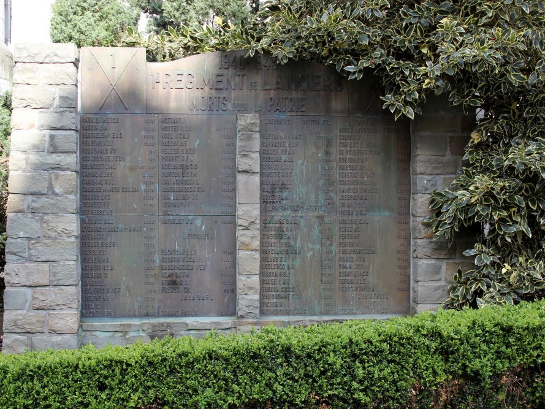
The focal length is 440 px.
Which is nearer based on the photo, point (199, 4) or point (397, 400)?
point (397, 400)

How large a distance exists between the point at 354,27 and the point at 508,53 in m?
1.45

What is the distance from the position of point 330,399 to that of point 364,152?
241cm

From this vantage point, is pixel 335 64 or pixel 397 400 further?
pixel 335 64

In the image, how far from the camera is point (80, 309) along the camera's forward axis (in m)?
4.33

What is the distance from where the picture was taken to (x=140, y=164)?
439cm

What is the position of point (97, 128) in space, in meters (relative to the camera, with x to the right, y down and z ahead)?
(-1.74, -0.76, 4.35)

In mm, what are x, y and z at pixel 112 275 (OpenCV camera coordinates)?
(-1609, 709, 4392)

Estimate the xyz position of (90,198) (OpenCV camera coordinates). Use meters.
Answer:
(-1.82, -0.06, 4.35)

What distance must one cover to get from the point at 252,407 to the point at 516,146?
3.35m

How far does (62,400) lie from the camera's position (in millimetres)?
3126

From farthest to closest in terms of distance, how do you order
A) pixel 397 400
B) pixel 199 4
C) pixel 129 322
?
pixel 199 4 > pixel 129 322 > pixel 397 400

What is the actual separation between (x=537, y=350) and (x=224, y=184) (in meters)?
3.08

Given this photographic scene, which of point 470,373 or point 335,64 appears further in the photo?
point 335,64

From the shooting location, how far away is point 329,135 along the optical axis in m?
4.55

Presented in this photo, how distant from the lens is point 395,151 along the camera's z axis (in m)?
4.61

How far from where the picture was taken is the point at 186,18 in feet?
30.0

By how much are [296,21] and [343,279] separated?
2599mm

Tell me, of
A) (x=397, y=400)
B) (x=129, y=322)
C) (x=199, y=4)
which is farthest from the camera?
(x=199, y=4)

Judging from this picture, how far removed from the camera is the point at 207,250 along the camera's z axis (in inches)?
176

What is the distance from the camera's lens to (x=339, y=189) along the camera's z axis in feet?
15.0

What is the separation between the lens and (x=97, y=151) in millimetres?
4361

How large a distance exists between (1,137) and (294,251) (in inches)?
136
